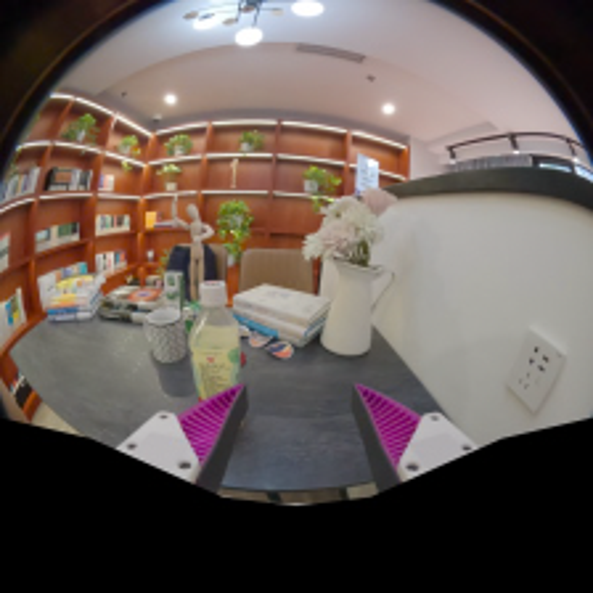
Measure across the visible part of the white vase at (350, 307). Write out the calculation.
Physical span ≈ 19.9 cm
Edge pixels: (343, 352), (358, 266)
Span in the image = √((358 − 343)² + (352 − 266)²) = 87 px
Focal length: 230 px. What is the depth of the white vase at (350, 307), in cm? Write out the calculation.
Depth = focal length × physical span / span in the image = 230 × 19.9 / 87 = 52.6 cm
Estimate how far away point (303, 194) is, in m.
2.333
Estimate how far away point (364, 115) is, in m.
1.937
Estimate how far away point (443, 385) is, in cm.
34.8
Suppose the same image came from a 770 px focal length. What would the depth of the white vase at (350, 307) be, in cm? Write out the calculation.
Depth = focal length × physical span / span in the image = 770 × 19.9 / 87 = 176.1 cm
